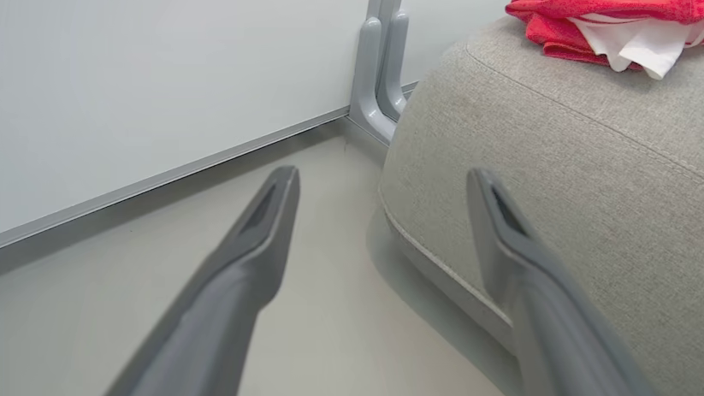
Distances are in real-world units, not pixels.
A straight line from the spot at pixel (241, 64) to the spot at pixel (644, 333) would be 507 mm long.
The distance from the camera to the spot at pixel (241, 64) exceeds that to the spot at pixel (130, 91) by 75 mm.
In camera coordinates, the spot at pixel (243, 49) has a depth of 514 mm.
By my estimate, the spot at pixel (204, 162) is 586 mm from the camera.
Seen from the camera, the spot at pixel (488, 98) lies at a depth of 359 mm.
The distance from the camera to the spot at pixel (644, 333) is 317 mm.
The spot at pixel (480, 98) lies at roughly 363 mm from the camera.
